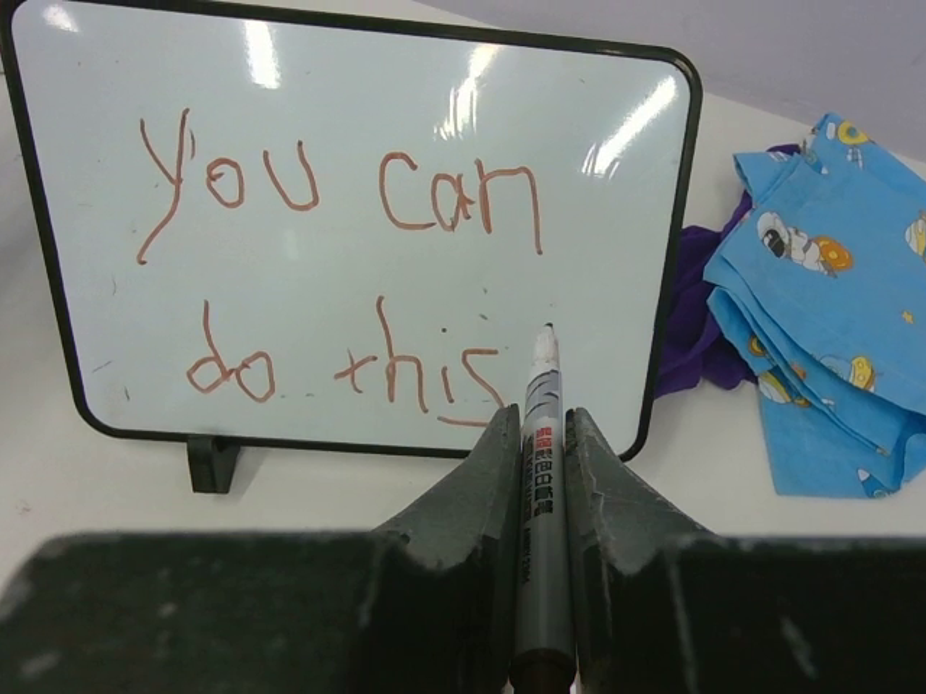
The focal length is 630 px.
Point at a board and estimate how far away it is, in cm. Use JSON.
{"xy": [343, 194], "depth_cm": 28.7}
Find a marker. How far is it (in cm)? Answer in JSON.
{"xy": [543, 657], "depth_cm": 8.1}
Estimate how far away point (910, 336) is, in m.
0.435
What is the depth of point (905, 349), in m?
0.427
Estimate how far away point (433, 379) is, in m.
0.322
